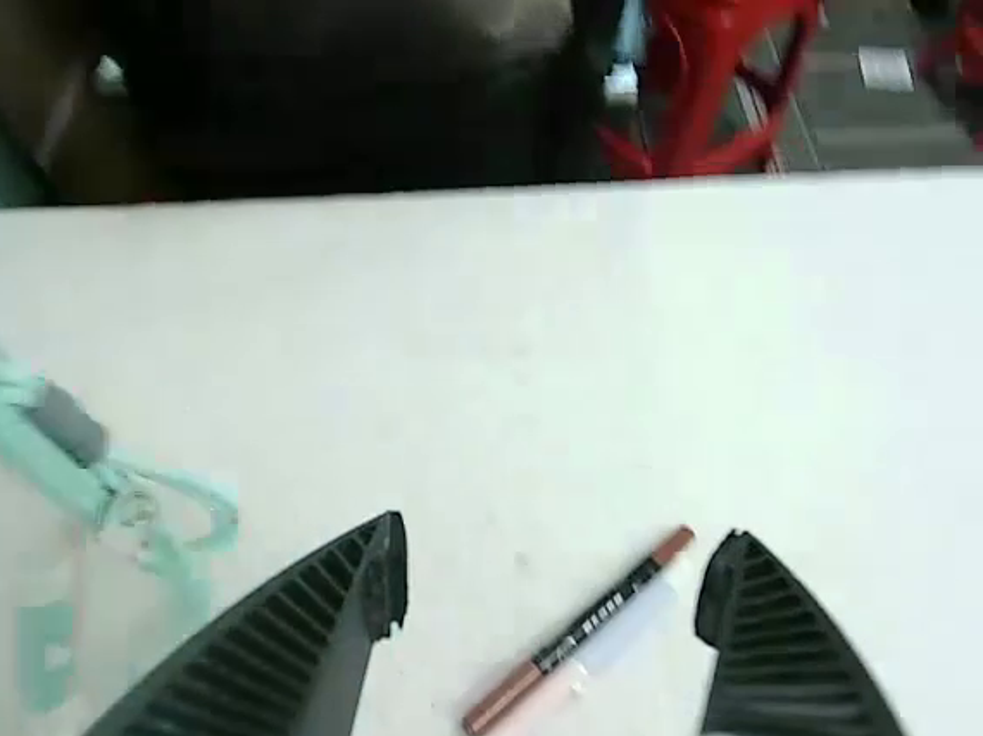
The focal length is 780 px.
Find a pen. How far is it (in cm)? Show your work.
Location: (525, 679)
Endpoints: (466, 732), (689, 529)
Size in the image = √((689 − 466)² + (732 − 529)²) = 302 px
Actual size ≈ 15.0 cm
Depth = focal length × actual size / size in the image = 780 × 15.0 / 302 = 38.7 cm
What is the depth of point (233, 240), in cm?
51.4
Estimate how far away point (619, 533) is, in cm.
41.3
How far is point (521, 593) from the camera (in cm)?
40.3
